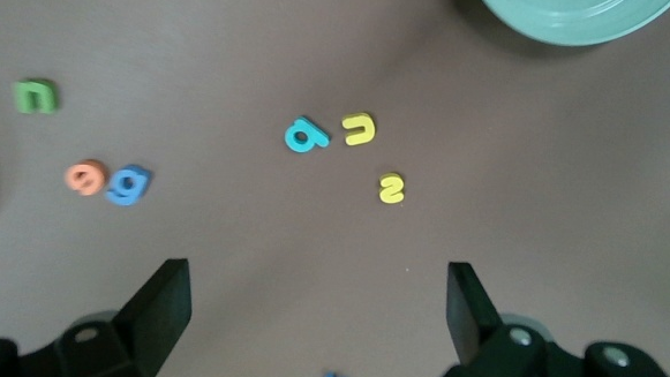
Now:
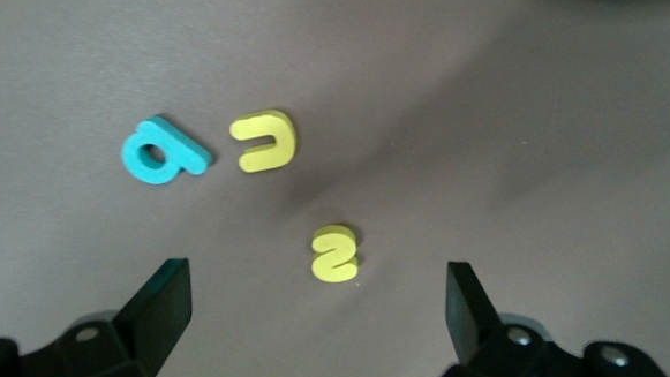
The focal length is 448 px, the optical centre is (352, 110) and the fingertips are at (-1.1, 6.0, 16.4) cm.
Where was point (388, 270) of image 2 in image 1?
[419, 197]
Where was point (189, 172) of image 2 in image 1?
[319, 145]
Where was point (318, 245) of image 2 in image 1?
[383, 183]
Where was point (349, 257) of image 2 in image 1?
[399, 190]
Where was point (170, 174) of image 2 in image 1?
[309, 147]
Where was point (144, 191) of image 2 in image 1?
[295, 157]
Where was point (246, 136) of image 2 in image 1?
[350, 126]
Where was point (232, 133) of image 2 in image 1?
[343, 125]
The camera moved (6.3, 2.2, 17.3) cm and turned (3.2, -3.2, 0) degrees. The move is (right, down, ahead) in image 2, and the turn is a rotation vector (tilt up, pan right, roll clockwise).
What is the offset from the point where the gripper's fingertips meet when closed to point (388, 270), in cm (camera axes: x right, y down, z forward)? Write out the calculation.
In image 1: (419, 197)
Lens distortion: small
Without the rotation = (419, 197) rotated by (-3.2, 3.2, 0) degrees = (446, 224)
Disparity in x = 446 - 388 = 58 px
Pixels from centre = 446 - 352 = 94 px
Depth = (focal length · move right - pixels from centre · move ahead) / disparity = (448 · 6.3 - 94 · 17.3) / 58 = (2822.4 - 1626.2) / 58 = 1196.2 / 58 = 20.6 cm
Right of the camera = (x - centre x) · depth / focal length = (388 - 352) · 20.6 / 448 = 1.7 cm
Down from the camera = (y - centre y) · depth / focal length = (270 - 110) · 20.6 / 448 = 7.4 cm
Offset = (right, down, depth) - fingertips = (1.7, 7.4, 20.6) - (-1.1, 6.0, 16.4) = (2.8, 1.4, 4.2) cm
Is that point where the fingertips would close? no
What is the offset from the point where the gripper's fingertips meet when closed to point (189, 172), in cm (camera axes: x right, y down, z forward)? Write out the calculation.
In image 1: (319, 145)
Lens distortion: small
Without the rotation = (319, 145) rotated by (-3.2, 3.2, 0) degrees = (344, 170)
Disparity in x = 344 - 189 = 155 px
Pixels from centre = 344 - 352 = -8 px
Depth = (focal length · move right - pixels from centre · move ahead) / disparity = (448 · 6.3 - (-8) · 17.3) / 155 = (2822.4 - (-138.4)) / 155 = 2960.8 / 155 = 19.1 cm
Right of the camera = (x - centre x) · depth / focal length = (189 - 352) · 19.1 / 448 = -6.9 cm
Down from the camera = (y - centre y) · depth / focal length = (172 - 110) · 19.1 / 448 = 2.6 cm
Offset = (right, down, depth) - fingertips = (-6.9, 2.6, 19.1) - (-1.1, 6.0, 16.4) = (-5.8, -3.4, 2.7) cm
Is that point where the fingertips would close? no
